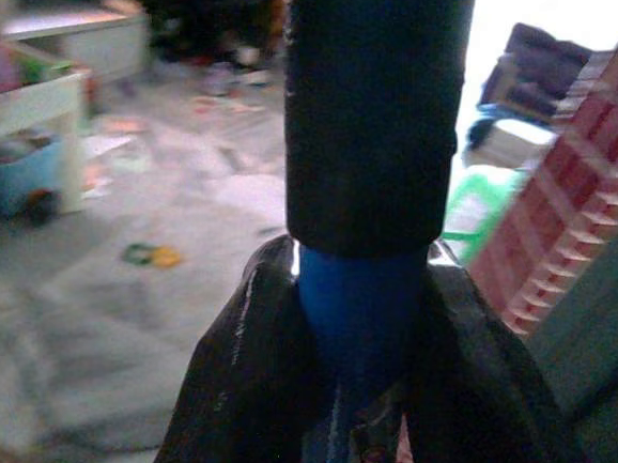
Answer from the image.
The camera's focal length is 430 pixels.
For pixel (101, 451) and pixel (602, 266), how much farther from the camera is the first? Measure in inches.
Around 19.0 inches, I think.

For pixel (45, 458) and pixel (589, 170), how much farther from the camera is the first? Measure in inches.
Around 16.7 inches, I think.

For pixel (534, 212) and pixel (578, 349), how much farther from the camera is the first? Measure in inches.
Around 2.8 inches, I think.

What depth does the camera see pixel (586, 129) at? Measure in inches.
About 15.6 inches.

